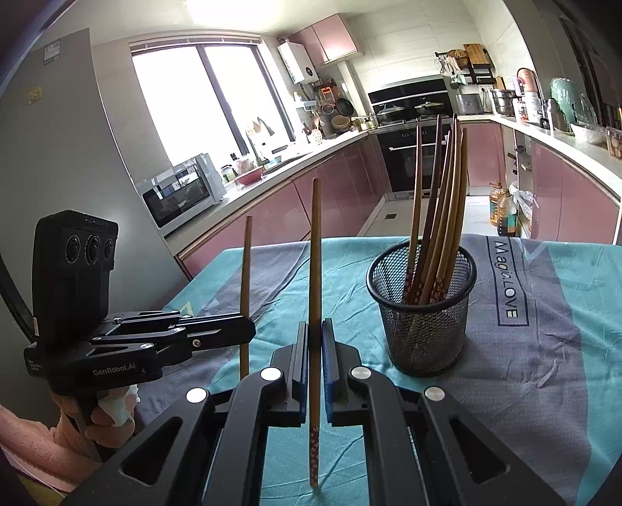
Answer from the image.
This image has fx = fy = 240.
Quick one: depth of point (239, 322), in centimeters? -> 13.9cm.
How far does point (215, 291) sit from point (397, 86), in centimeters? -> 252.2cm.
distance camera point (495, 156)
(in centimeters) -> 142.7cm.
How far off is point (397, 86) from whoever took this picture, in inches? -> 69.7in.
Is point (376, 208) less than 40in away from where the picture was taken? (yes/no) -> No.
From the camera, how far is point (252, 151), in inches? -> 59.3in.
